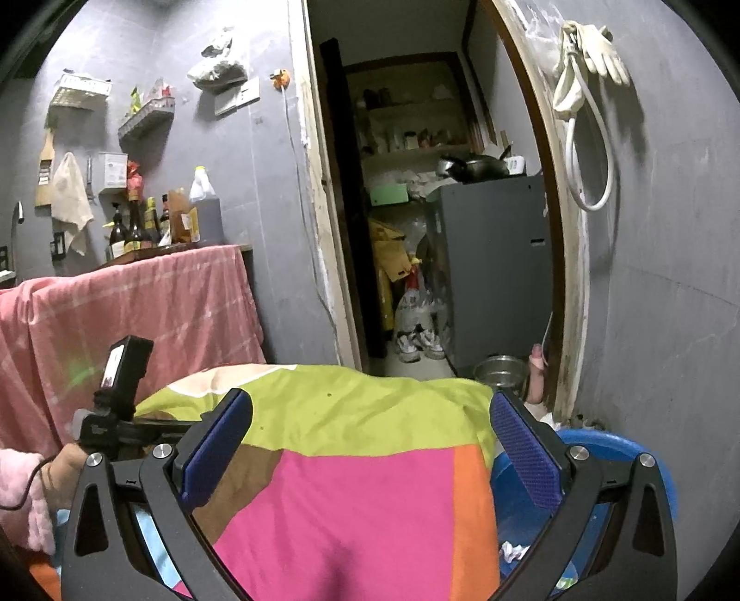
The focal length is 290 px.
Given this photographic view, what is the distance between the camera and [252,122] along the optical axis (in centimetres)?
66.8

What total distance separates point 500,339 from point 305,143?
1021 mm

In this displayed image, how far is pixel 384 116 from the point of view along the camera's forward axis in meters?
1.723

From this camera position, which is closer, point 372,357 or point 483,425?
point 483,425

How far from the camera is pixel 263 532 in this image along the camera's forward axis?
0.510ft

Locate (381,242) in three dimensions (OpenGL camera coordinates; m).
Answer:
(0.084, 0.383, -1.636)

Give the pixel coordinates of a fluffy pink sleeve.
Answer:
[18,490]

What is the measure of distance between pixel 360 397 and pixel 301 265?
51.5 cm

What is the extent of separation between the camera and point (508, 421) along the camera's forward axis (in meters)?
0.093

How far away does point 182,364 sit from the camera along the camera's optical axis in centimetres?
46.0

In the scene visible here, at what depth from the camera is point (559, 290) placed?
0.749 meters

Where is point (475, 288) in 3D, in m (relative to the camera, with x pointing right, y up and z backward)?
(0.424, 0.076, -1.059)

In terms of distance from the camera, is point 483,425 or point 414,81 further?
point 414,81

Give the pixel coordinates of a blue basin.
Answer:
[611, 453]

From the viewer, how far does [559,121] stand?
0.508m

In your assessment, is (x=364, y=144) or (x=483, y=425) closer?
(x=483, y=425)

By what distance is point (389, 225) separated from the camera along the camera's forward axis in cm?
170.1

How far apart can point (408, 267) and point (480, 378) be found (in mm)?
860

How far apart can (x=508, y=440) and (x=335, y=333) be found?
0.735 m
